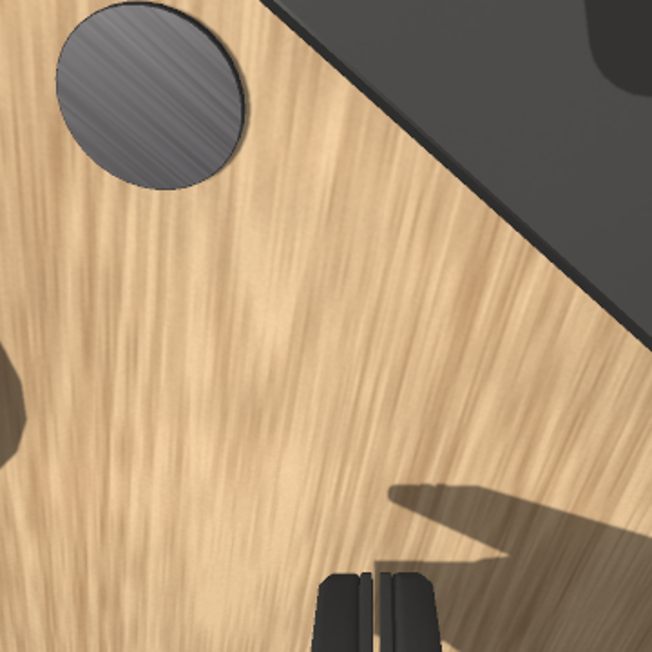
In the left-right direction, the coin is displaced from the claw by 2.9cm to the left.
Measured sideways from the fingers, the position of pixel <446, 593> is 1.4cm to the right.
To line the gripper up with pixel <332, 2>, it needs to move 0.5cm to the left.
